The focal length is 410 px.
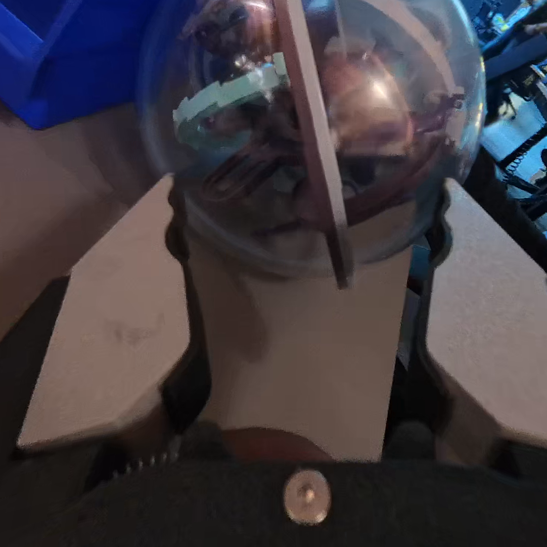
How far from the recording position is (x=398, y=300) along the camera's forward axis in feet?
0.938

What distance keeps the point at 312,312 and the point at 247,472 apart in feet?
0.591

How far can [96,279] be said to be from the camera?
9.2 cm

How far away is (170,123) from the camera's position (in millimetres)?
139

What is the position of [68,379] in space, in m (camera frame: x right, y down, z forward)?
(-0.033, 0.016, 0.074)

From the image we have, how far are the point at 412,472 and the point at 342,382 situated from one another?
16.8 centimetres

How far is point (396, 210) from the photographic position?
0.442 feet

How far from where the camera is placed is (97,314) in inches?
3.32

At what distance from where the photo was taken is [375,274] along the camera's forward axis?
0.945 ft

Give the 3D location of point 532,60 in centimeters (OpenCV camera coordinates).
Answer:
(120.0, -98.7, 164.9)

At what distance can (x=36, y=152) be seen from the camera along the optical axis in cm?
19.3

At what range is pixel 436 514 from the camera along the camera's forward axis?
5.2 cm

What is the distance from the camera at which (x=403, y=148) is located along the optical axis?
125 millimetres

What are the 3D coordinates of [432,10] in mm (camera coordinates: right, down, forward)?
(54, -89, 121)

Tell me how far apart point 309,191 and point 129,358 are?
7.4 cm

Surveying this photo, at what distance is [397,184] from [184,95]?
0.256ft
